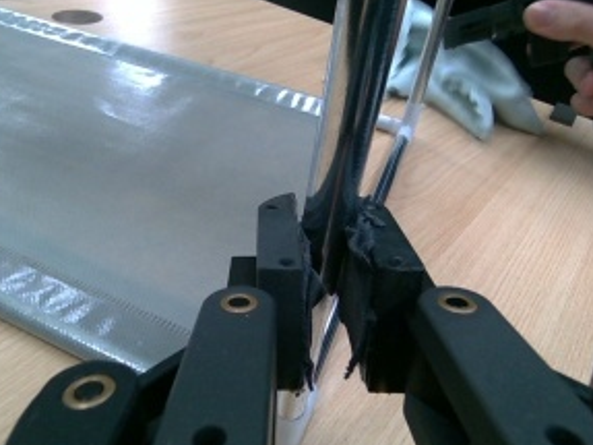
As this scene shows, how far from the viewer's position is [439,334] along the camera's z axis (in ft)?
0.222

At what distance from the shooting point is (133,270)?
20.4 cm

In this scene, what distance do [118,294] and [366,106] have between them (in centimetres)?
15.2

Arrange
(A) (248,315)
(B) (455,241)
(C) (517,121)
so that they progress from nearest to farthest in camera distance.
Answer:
(A) (248,315) < (B) (455,241) < (C) (517,121)

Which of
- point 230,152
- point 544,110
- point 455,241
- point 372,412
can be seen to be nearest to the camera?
point 372,412

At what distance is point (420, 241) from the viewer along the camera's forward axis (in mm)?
253

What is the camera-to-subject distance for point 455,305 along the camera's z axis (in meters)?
0.077

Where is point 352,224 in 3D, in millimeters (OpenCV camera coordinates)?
(12, 0, 95)

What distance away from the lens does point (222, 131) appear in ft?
1.033

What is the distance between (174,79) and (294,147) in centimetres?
13.1

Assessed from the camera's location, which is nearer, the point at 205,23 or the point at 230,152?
the point at 230,152

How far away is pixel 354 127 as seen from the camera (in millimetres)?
82

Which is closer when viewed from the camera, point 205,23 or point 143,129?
point 143,129

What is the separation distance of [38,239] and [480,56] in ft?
1.206

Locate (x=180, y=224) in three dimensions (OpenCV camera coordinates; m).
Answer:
(-0.061, 0.001, 0.233)

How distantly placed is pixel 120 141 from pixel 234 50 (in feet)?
0.660

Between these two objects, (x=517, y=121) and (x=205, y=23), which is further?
(x=205, y=23)

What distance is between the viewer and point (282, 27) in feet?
1.708

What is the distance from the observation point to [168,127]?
308mm

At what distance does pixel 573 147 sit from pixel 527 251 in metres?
0.178

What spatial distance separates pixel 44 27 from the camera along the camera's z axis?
1.357ft

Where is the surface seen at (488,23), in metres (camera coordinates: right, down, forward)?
(0.150, -0.156, 0.359)

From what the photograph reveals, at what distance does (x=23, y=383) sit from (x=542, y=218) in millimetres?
296
